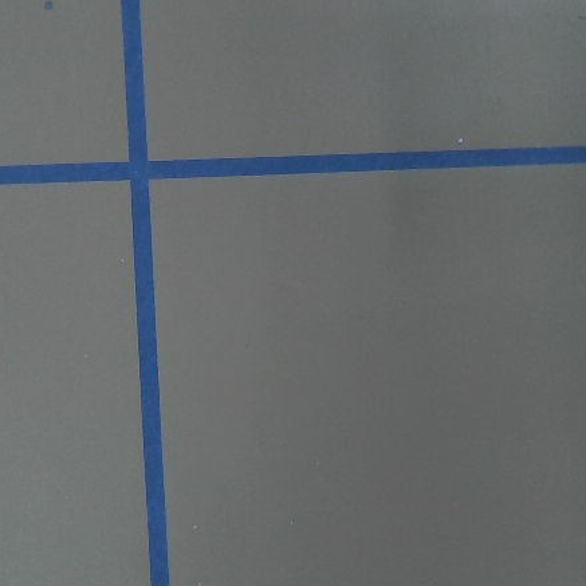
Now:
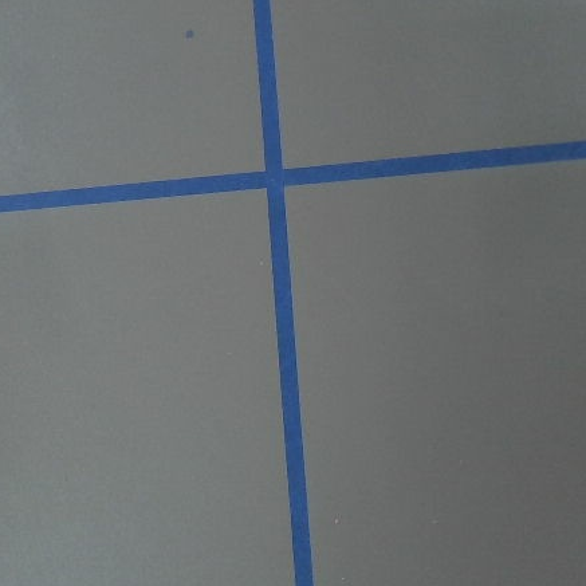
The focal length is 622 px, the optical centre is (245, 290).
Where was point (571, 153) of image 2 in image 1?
[431, 162]
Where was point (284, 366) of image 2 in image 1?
[145, 369]
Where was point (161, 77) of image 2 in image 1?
[15, 50]
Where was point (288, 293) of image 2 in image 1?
[151, 291]
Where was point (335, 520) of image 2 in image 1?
[194, 526]
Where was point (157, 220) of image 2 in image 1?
[7, 209]
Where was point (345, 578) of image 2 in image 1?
[202, 584]
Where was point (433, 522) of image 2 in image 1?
[291, 523]
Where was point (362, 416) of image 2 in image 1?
[224, 419]
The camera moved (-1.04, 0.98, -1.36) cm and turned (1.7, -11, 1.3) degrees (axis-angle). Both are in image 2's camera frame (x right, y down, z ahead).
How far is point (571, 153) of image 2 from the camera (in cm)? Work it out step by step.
Same point in image 1: (431, 162)
Lens distortion: small
Corrected for the turn = (431, 162) rotated by (-1.7, 11, -1.3) degrees = (566, 166)
Shift in y = 166 - 153 = 13 px
Pixels from centre = 166 - 290 = -124 px
Depth = (focal length · move down - pixels from centre · move ahead) / shift = (622 · 0.98 - (-124) · (-1.36)) / 13 = (609.56 - 168.64) / 13 = 440.92 / 13 = 33.9 cm
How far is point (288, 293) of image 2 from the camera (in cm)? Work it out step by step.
Same point in image 1: (151, 291)
Lens distortion: small
Corrected for the turn = (151, 291) rotated by (-1.7, 11, -1.3) degrees = (271, 310)
Shift in x = 271 - 288 = -17 px
Pixels from centre = 271 - 245 = 26 px
Depth = (focal length · move right - pixels from centre · move ahead) / shift = (622 · (-1.04) - 26 · (-1.36)) / (-17) = (-646.88 - (-35.36)) / (-17) = -611.52 / (-17) = 36.0 cm
